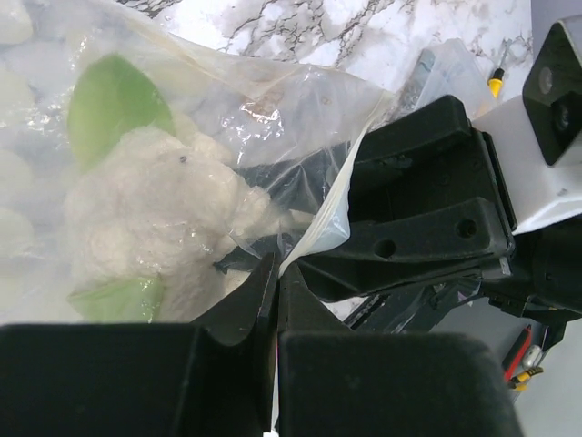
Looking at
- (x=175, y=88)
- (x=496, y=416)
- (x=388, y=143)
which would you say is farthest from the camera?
(x=175, y=88)

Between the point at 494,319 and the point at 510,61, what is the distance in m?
0.47

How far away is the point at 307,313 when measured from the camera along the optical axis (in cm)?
8.7

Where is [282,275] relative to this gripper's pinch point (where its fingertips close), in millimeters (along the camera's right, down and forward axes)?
(3, -1, -29)

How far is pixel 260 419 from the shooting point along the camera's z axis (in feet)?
0.26

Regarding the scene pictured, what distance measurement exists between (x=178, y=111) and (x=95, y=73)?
6.1cm

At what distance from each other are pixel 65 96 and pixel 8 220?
0.301ft

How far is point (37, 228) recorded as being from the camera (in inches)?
9.68

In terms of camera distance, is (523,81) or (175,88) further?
(523,81)

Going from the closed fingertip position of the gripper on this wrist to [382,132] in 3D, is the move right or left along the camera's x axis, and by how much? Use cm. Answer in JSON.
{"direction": "right", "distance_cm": 4.8}

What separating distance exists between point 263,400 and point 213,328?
2.0 centimetres

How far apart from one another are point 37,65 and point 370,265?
9.62 inches

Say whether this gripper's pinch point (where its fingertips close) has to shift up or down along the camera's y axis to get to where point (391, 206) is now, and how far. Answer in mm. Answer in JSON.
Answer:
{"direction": "up", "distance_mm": 27}

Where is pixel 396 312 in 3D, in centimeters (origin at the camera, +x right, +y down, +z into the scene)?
(14.8, 12.9, 51.2)

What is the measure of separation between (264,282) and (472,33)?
533mm

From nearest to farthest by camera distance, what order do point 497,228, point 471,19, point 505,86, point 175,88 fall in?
1. point 497,228
2. point 175,88
3. point 471,19
4. point 505,86

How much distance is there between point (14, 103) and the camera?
226 millimetres

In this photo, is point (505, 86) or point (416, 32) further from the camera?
point (505, 86)

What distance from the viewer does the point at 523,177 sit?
0.15m

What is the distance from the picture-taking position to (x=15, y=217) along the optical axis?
0.24 m

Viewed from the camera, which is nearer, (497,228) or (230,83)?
(497,228)

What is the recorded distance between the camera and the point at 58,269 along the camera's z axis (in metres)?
0.26

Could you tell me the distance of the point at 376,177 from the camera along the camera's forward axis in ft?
0.58

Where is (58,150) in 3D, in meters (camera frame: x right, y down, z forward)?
(-0.163, -0.050, 0.244)

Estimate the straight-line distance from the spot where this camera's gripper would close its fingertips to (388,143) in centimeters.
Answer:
7.6

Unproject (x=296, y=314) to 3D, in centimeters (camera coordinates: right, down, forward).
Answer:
(0.1, 2.2, 8.6)

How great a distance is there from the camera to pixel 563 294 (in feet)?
0.59
